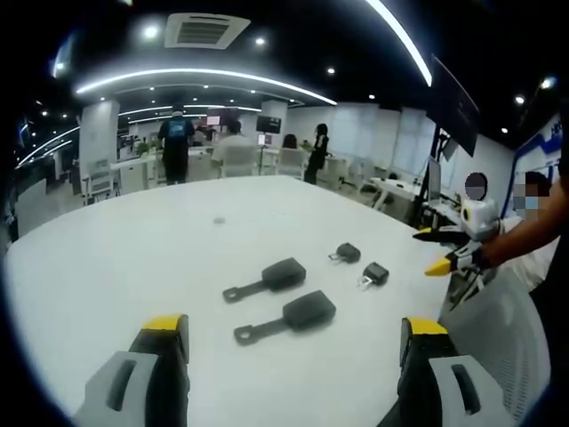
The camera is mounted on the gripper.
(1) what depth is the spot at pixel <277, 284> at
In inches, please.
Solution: 12.8 in
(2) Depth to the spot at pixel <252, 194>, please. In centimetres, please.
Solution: 85.9 cm
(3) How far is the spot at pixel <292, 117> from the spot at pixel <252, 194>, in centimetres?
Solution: 605.2 cm
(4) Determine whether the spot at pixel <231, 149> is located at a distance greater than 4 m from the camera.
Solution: nope
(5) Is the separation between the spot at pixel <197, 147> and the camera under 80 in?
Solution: nope
